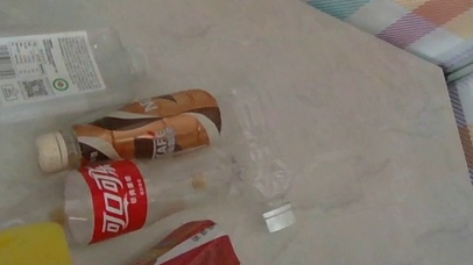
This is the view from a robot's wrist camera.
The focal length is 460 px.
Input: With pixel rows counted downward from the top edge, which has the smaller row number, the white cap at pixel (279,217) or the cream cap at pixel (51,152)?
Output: the cream cap
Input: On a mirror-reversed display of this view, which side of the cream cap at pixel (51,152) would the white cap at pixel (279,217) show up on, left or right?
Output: left
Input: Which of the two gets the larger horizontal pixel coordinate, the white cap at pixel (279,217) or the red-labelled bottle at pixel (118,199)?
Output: the white cap
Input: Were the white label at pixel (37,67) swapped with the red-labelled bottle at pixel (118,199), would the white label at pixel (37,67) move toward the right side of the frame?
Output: yes
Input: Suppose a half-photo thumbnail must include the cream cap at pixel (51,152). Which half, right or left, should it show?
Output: left
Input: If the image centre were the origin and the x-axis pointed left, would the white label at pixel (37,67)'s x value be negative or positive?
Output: positive
